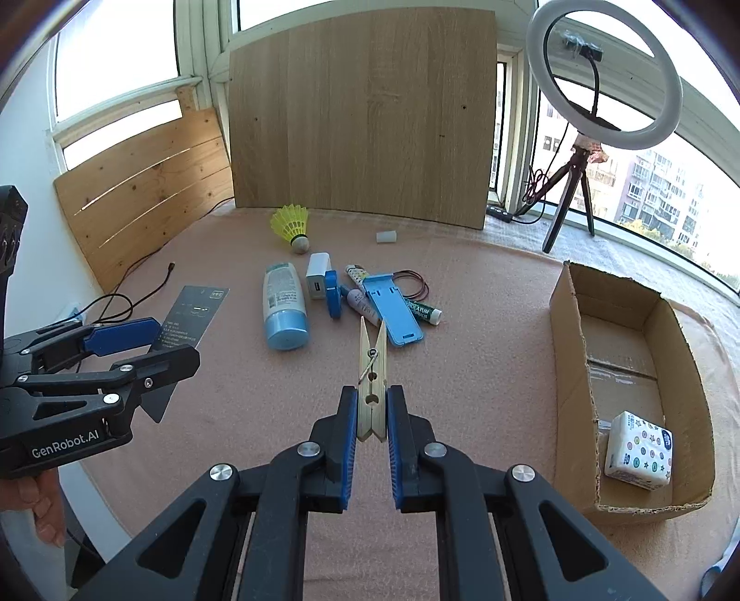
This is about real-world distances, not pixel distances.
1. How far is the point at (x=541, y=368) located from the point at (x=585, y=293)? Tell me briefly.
My estimate is 12.2 centimeters.
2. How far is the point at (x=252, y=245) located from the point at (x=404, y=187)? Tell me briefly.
My estimate is 28.0 centimeters.
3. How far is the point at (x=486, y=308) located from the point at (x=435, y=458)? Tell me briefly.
My estimate is 26.3 centimeters.
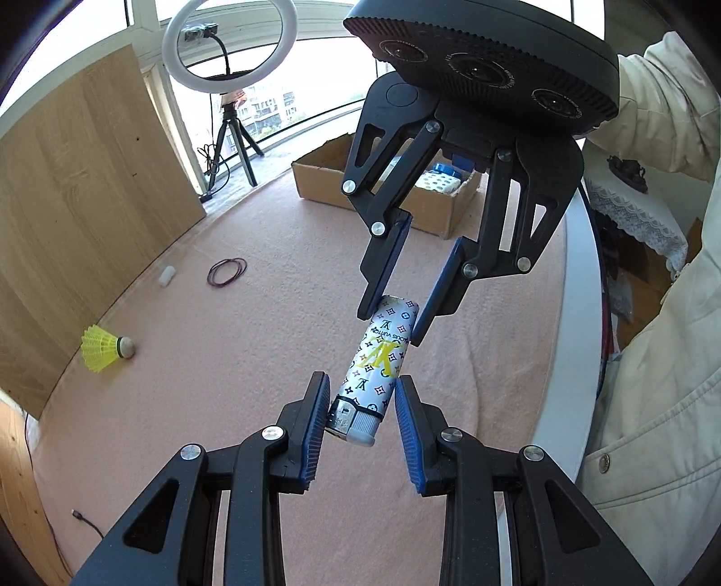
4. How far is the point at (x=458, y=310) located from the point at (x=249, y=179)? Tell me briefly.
My estimate is 47.6 centimeters.
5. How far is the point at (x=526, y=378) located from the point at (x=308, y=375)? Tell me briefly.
My estimate is 20.1 centimeters.
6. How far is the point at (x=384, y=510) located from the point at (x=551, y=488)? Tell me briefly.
My estimate is 15.9 centimeters.
